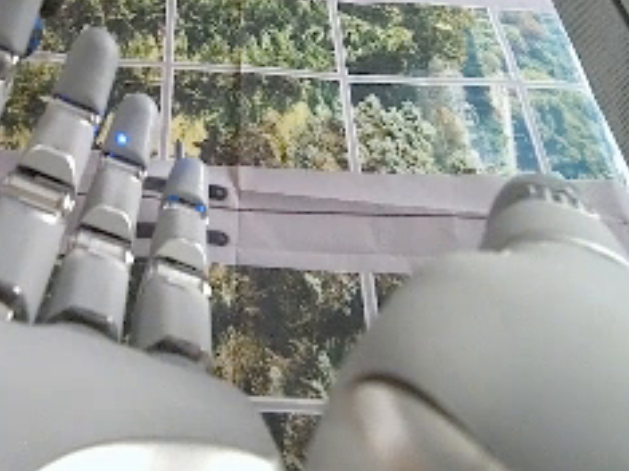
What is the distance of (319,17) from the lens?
0.720 meters

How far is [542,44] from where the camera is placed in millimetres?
774

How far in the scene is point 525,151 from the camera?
2.278ft

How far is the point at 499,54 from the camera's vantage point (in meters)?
0.752

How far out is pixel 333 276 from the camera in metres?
0.588

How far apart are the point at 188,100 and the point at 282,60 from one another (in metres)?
0.122

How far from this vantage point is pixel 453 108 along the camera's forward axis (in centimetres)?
70.1

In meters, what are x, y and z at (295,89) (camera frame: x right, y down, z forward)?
(-0.026, -0.150, 0.664)

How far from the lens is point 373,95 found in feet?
2.250

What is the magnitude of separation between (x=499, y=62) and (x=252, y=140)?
310 millimetres

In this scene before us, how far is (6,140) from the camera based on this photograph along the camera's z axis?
1.790 feet

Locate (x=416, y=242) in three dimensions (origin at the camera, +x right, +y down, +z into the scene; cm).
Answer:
(8.9, 0.4, 62.3)

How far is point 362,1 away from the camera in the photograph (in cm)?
74.9

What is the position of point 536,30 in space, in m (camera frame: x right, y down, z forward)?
(0.252, -0.230, 0.784)
